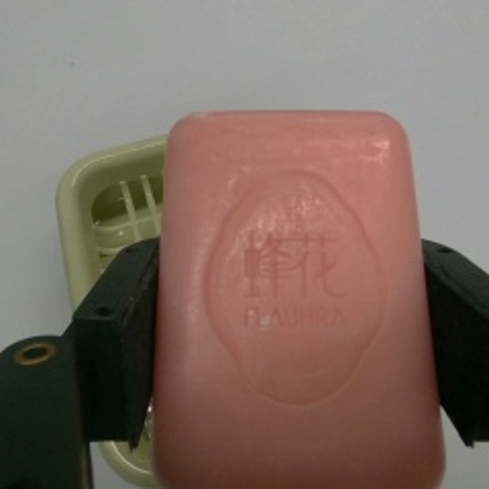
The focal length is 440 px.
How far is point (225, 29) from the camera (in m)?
0.247
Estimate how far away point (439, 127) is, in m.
0.218
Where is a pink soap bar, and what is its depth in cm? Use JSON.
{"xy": [294, 392], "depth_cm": 7.5}
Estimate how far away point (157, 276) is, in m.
0.086
